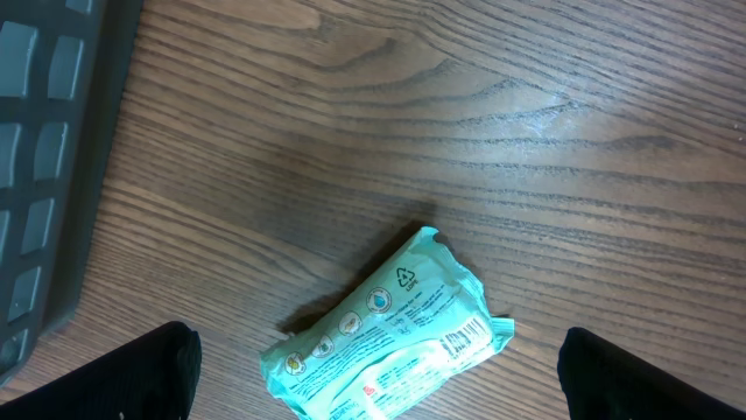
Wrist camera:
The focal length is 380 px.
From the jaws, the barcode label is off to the right as seen in the photo.
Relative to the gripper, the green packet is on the right.
